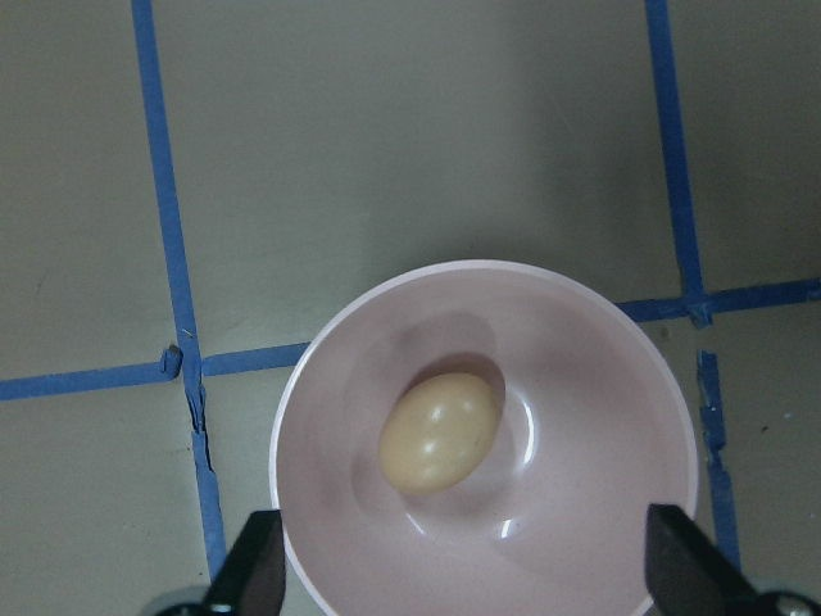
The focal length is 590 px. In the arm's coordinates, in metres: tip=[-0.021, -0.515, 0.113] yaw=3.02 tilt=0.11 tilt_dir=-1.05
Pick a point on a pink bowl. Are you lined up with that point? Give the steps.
Pink bowl: at (540, 533)
Going straight down, the gripper lands at: (458, 449)
Error right in the image ≈ 0.036 m
Error up in the image ≈ -0.042 m
Image right, in the arm's axes = (cos(yaw), sin(yaw)) = (cos(3.02), sin(3.02)) = (-0.993, 0.121)
Image up, in the arm's axes = (-sin(yaw), cos(yaw)) = (-0.121, -0.993)
Move = error right * image right + error up * image up = 0.036 * (-0.993, 0.121) + (-0.042) * (-0.121, -0.993) = (-0.031, 0.046) m
Goal = tip + move = (-0.021, -0.515) + (-0.031, 0.046) = (-0.052, -0.469) m
Length of the move = sqrt((-0.031)^2 + 0.046^2) = 0.055 m
Lined up (within 0.02 m)? 0.055 >= 0.02, so no
